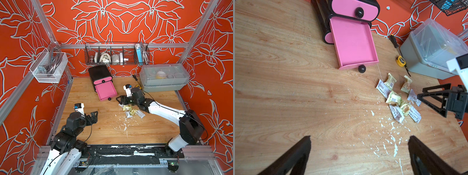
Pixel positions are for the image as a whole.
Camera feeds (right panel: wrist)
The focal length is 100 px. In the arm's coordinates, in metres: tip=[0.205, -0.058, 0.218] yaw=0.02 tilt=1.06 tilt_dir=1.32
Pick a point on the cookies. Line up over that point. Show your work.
Cookies: pixel (397, 98)
Spot straight below the gripper: (325, 143)
Offset right in the image ≈ 0.261 m
Offset up in the image ≈ 0.153 m
Image right, in the arm's axes = (cos(yaw), sin(yaw)) = (cos(0.02), sin(0.02)) = (1.000, 0.020)
Image up, in the arm's axes = (-sin(yaw), cos(yaw)) = (-0.020, 1.000)
Move = offset right × image right + offset up × image up = 0.261 × (1.000, 0.020) + 0.153 × (-0.020, 1.000) = (0.258, 0.158) m
Goal = tip + move = (0.205, -0.058) + (0.258, 0.158) = (0.463, 0.100) m
Distance to move = √(0.258² + 0.158²) = 0.303 m
Lined up to begin with (within 0.02 m)? 0.303 ≥ 0.02, so no
